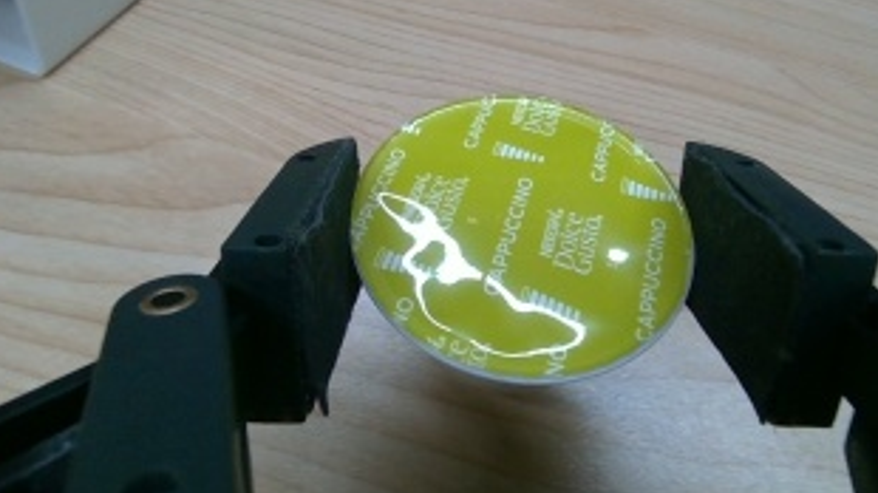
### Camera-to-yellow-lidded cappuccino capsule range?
It's roughly 89 millimetres from the lens.

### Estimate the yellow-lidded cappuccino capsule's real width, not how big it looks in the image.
About 49 millimetres, judging by the image.

